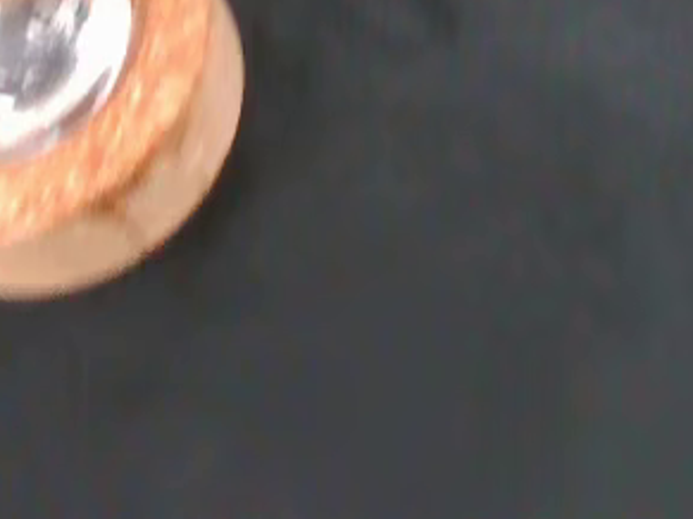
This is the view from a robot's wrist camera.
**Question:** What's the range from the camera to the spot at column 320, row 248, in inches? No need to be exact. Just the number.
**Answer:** 11

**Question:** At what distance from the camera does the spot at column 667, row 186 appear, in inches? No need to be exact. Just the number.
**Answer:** 11

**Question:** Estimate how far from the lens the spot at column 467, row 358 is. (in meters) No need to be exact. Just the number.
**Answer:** 0.26

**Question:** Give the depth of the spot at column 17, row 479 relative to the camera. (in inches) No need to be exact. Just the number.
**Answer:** 10

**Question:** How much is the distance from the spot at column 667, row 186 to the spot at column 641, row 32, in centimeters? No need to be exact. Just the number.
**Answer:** 3

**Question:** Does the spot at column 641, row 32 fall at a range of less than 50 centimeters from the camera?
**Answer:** Yes.

